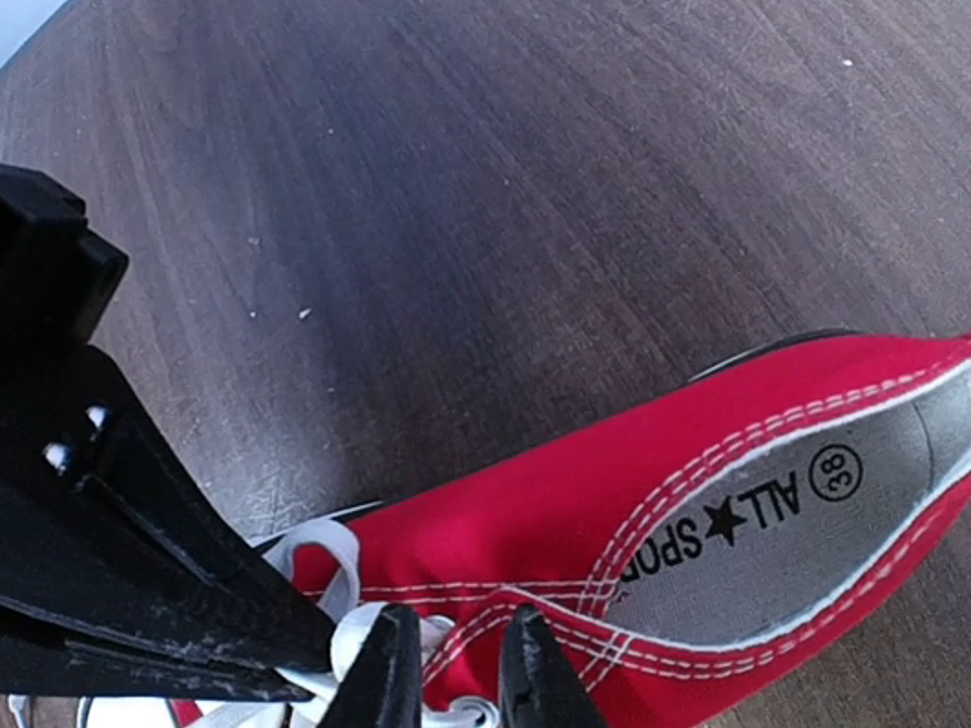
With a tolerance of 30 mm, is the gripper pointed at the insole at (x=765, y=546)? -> No.
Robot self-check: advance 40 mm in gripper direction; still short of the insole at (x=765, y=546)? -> No.
